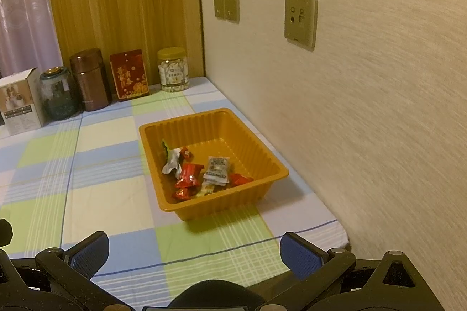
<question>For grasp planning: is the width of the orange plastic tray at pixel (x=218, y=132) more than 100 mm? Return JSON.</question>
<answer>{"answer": true}</answer>
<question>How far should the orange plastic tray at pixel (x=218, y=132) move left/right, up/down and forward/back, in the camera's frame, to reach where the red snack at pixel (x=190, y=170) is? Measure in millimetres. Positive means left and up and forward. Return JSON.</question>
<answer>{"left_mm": 62, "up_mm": -90, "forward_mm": -126}</answer>
